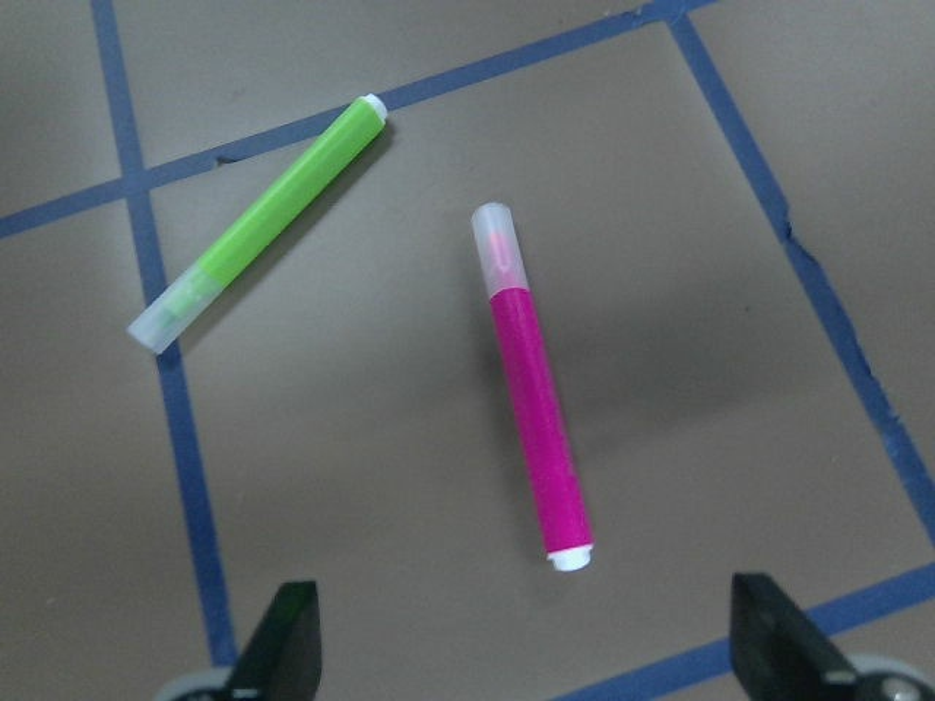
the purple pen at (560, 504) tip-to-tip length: 134 mm
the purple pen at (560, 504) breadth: 15 mm
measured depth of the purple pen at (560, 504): 225 mm
